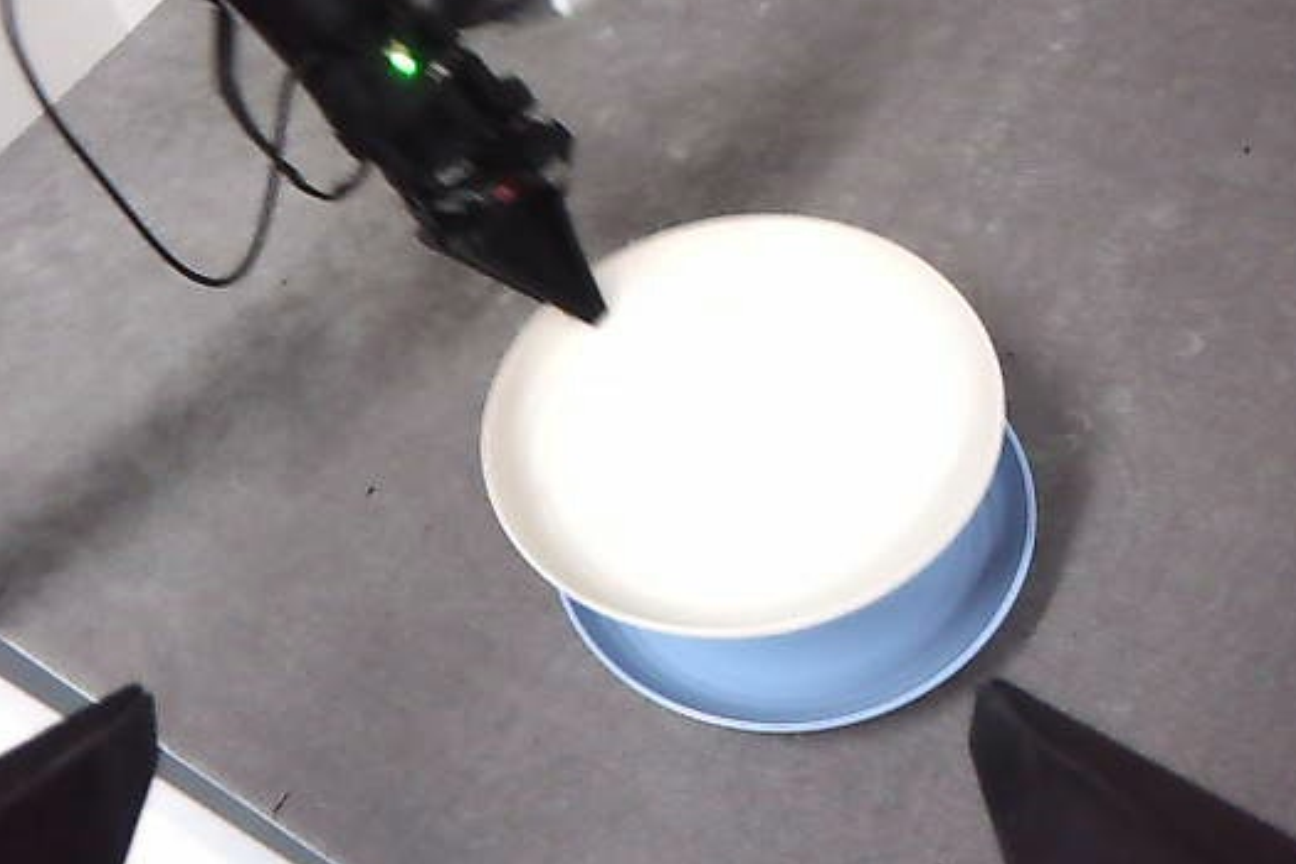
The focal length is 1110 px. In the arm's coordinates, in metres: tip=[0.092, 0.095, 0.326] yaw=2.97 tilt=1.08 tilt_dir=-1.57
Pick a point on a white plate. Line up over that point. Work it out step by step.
White plate: at (741, 418)
Going straight down, the gripper lands: below the picture
Gap right in the picture ≈ 0.000 m
Gap up in the picture ≈ 0.232 m
Picture right, in the arm's axes = (cos(yaw), sin(yaw)) = (cos(2.97), sin(2.97)) = (-0.985, 0.171)
Picture up, in the arm's axes = (-sin(yaw), cos(yaw)) = (-0.171, -0.985)
Move = gap right × picture right + gap up × picture up = 0.000 × (-0.985, 0.171) + 0.232 × (-0.171, -0.985) = (-0.040, -0.229) m
Goal = tip + move = (0.092, 0.095) + (-0.040, -0.229) = (0.052, -0.134) m
Distance to move = √((-0.040)² + (-0.229)²) = 0.232 m
Lined up to begin with (within 0.02 m)? 0.232 ≥ 0.02, so no
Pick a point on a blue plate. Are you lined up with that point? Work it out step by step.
Blue plate: at (889, 662)
Going straight down, the gripper lands: below the picture
Gap right in the picture ≈ 0.038 m
Gap up in the picture ≈ 0.155 m
Picture right, in the arm's axes = (cos(yaw), sin(yaw)) = (cos(2.97), sin(2.97)) = (-0.985, 0.171)
Picture up, in the arm's axes = (-sin(yaw), cos(yaw)) = (-0.171, -0.985)
Move = gap right × picture right + gap up × picture up = 0.038 × (-0.985, 0.171) + 0.155 × (-0.171, -0.985) = (-0.064, -0.146) m
Goal = tip + move = (0.092, 0.095) + (-0.064, -0.146) = (0.028, -0.051) m
Distance to move = √((-0.064)² + (-0.146)²) = 0.159 m
Lined up (within 0.02 m)? 0.159 ≥ 0.02, so no
